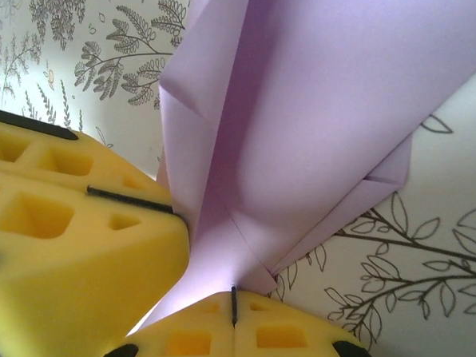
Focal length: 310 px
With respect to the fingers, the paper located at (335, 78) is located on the right.
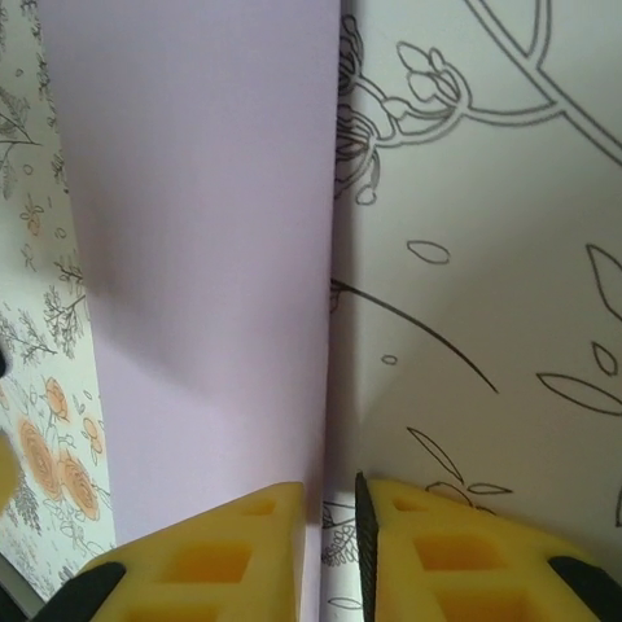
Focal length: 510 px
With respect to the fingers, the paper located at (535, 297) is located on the right.
